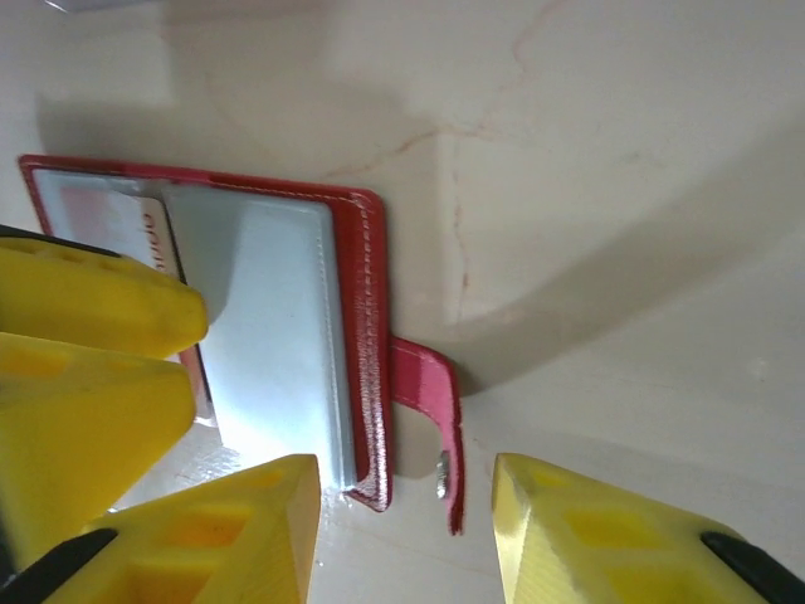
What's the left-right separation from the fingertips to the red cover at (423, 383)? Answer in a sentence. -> The TCP must translate sideways to align with the red cover at (423, 383), by 0.5 cm to the right.
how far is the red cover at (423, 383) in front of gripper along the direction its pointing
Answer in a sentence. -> For the fingertips to be even with the red cover at (423, 383), the arm must advance 4.2 cm.
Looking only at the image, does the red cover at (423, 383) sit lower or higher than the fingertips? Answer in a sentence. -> The red cover at (423, 383) is higher in the image.
